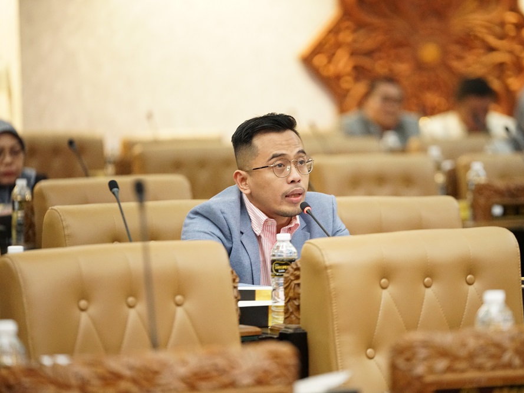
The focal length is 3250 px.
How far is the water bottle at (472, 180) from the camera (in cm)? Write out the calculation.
Endpoints: (471, 163), (473, 217)
Actual size ~ 19.4 cm
Size in pixels = sqrt((473 - 471)**2 + (217 - 163)**2) = 54 px
Distance from the camera = focal length * actual size / size in pixels = 3250 * 19.4 / 54 = 1167.6 cm
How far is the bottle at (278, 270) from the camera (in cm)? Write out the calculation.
Endpoints: (283, 233), (283, 323)
Actual size ~ 20.7 cm
Size in pixels = 323 - 233 = 90 px
Distance from the camera = focal length * actual size / size in pixels = 3250 * 20.7 / 90 = 747.5 cm
